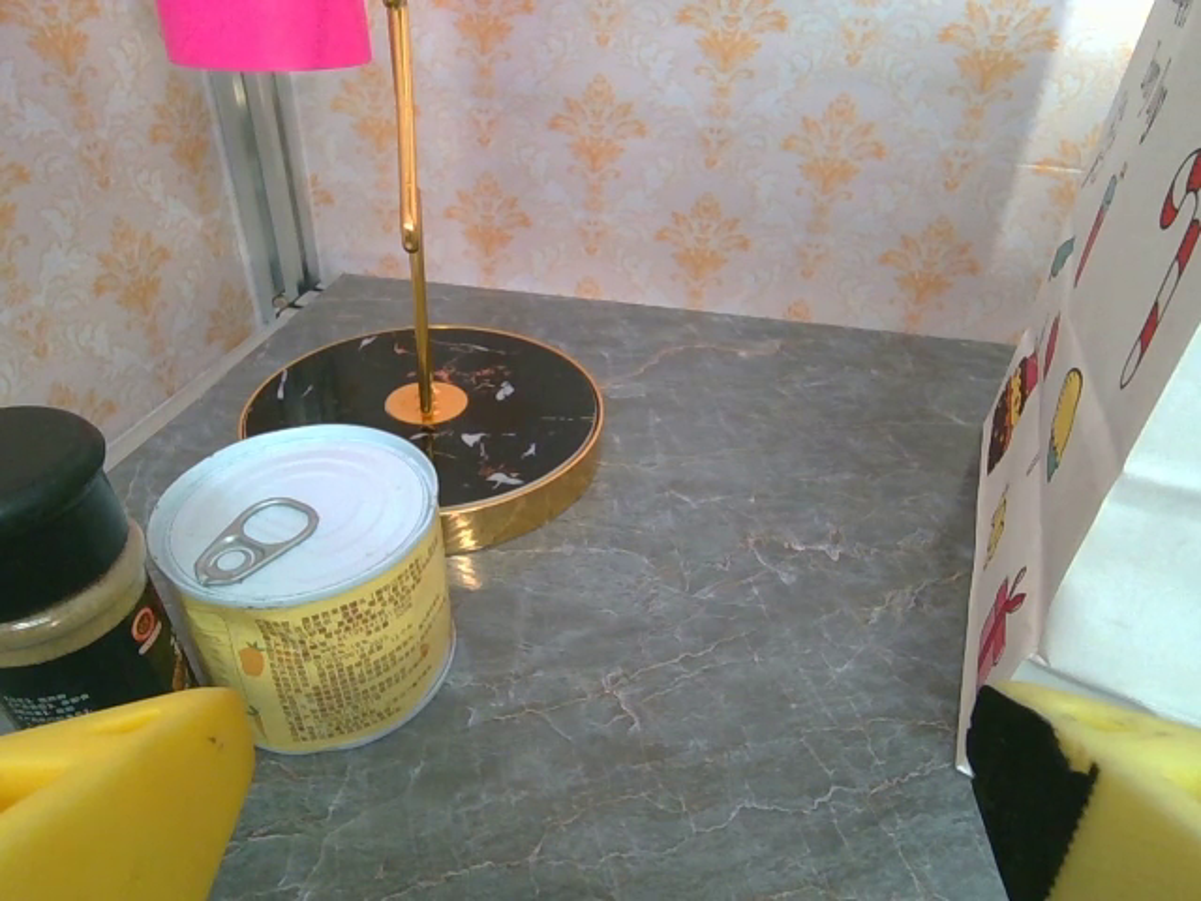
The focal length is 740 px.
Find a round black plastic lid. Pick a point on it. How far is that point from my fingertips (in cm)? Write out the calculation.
Where the fingertips would meet: pixel (600, 725), depth ≈ 9.4 cm
Round black plastic lid: pixel (64, 530), depth ≈ 14.5 cm
Ahead = object depth - fingertip depth = 14.5 - 9.4 = 5.1 cm
Right of the fingertips ≈ -10.5 cm
Down from the fingertips ≈ -1.9 cm
Distance = sqrt(ahead^2 + right^2 + down^2) = sqrt(5.1^2 + (-10.5)^2 + (-1.9)^2) = 11.8 cm
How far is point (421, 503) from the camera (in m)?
0.202
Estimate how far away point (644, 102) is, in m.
0.438
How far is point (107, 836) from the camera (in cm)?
7.1
